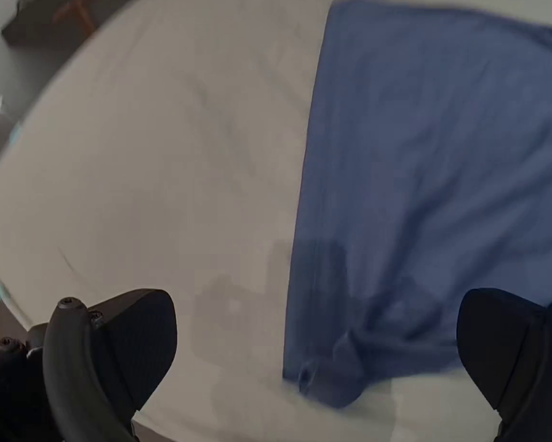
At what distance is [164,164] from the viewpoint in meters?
0.26

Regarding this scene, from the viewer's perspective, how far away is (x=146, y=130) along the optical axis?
29.1cm

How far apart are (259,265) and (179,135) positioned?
16.7 centimetres

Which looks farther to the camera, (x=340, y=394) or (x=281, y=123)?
(x=281, y=123)

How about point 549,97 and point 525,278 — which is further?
point 549,97

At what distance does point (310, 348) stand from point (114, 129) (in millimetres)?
339

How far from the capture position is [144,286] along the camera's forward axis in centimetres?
21.4

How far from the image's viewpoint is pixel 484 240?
15.4cm

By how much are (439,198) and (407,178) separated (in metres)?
0.03

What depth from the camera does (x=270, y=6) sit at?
35.9cm

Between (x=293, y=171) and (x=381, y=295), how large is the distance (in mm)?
118

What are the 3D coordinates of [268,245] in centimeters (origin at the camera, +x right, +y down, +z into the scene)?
(-0.6, 1.8, 20.2)

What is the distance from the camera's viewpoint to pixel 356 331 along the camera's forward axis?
15.8 centimetres

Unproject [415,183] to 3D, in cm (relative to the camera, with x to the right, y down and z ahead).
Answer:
(10.3, -2.5, 18.3)

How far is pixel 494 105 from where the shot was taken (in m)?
0.19

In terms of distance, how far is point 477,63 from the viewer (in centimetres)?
21.6

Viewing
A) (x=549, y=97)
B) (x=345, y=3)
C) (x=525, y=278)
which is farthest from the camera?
(x=345, y=3)

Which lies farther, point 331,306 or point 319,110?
point 319,110

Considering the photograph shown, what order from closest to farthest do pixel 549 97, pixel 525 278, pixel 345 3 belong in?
pixel 525 278 < pixel 549 97 < pixel 345 3

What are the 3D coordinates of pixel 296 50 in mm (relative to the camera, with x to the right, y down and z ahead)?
(20, -207, 288)

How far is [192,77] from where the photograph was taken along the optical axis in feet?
1.02

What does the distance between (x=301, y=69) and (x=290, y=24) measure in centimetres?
12.4

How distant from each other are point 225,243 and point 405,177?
147 millimetres
